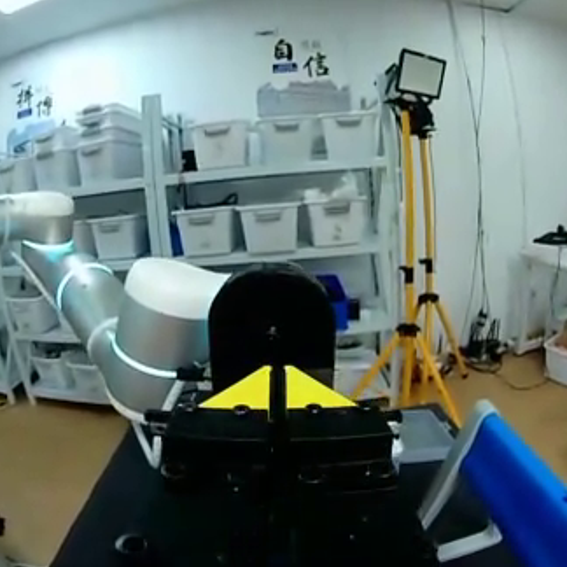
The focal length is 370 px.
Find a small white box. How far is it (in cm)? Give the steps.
Pixel: (266, 223)
Edges: (244, 230), (296, 226)
Apparent size = sqrt((296 - 244)^2 + (230 - 226)^2) = 52 px
Physical size: about 24.4 cm
Distance from the camera = focal length * physical size / apparent size = 370 * 24.4 / 52 = 173.6 cm
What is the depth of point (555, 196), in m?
2.316
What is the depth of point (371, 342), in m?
2.289
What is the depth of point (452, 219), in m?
2.318
